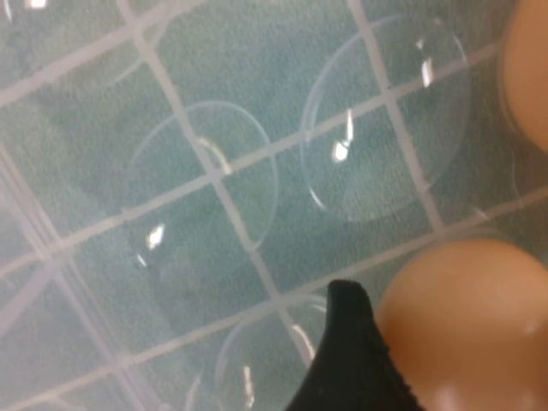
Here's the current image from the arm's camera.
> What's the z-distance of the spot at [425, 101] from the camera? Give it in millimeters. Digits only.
133
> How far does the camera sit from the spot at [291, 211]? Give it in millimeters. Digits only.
143
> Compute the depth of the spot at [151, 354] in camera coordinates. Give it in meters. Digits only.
0.160
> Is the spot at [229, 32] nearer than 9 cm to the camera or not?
Nope
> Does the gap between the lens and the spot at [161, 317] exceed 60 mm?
Yep
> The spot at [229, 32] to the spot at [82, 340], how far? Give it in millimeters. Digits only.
101
